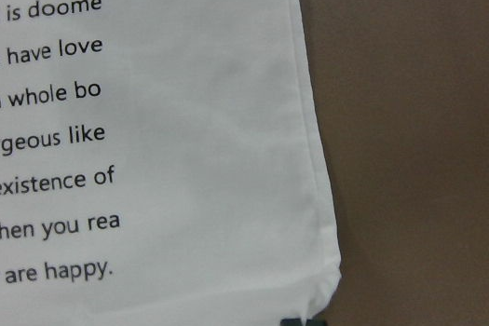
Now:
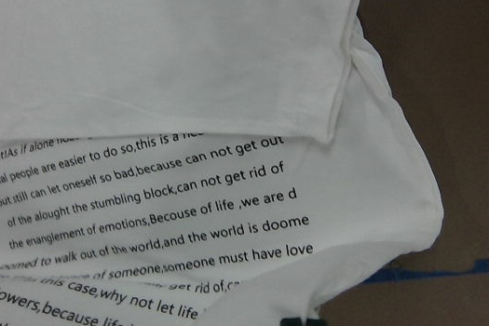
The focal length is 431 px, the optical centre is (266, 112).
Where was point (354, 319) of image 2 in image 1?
out of view
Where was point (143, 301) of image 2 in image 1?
out of view
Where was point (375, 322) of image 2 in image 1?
out of view
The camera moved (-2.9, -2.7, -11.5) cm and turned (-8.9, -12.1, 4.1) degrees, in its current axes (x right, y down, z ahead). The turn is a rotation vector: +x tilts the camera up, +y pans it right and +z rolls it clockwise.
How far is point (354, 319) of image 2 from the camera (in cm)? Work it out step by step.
Match in image 1: out of view, so can't triangulate
Depth ≈ 34.0 cm
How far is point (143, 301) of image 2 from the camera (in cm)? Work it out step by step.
Match in image 1: out of view, so can't triangulate
Depth ≈ 30.4 cm
